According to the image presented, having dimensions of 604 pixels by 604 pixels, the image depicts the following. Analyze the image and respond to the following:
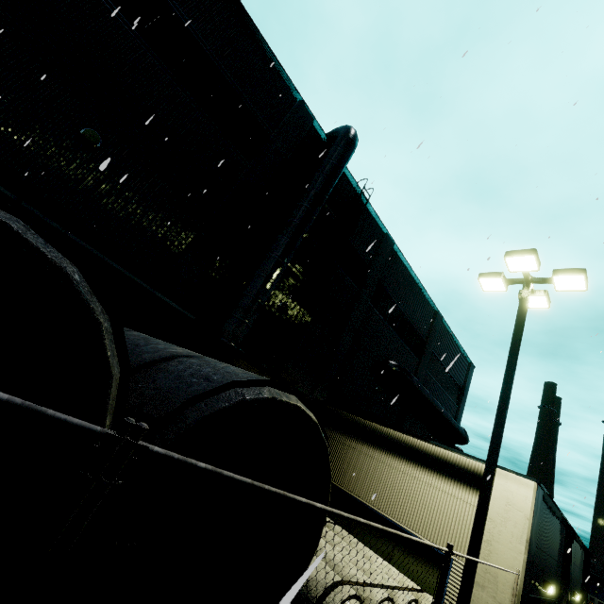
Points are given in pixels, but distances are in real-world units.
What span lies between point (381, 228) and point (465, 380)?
16.4 meters

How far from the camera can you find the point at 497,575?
22.7 feet

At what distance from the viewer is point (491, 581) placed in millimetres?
6926

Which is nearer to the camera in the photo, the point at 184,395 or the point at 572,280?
the point at 184,395

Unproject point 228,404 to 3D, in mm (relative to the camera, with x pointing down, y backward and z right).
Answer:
(702, -2070, -501)

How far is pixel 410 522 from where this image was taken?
872 centimetres

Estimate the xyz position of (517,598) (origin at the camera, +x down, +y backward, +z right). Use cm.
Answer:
(643, -655, 467)

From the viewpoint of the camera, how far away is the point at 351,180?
15.1m

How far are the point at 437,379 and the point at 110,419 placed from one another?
24.1 m

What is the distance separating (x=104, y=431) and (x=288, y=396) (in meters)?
1.36

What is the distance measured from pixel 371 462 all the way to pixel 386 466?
22.2 inches

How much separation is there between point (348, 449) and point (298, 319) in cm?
541

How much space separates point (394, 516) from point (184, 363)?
9400 millimetres

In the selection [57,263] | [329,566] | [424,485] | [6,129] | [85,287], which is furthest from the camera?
[424,485]

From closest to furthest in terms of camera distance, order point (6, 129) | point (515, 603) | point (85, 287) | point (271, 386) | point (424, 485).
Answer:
point (85, 287) < point (271, 386) < point (515, 603) < point (6, 129) < point (424, 485)

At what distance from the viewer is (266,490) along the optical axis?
2043 millimetres

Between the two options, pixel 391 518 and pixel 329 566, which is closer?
pixel 329 566

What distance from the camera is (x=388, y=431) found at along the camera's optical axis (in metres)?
10.6

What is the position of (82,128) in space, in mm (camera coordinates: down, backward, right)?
(-4552, -7938, -5767)

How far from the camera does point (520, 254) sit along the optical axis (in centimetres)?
792

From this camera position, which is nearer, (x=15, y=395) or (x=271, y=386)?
(x=271, y=386)

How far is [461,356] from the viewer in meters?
25.0

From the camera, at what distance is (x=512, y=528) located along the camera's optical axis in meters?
7.20
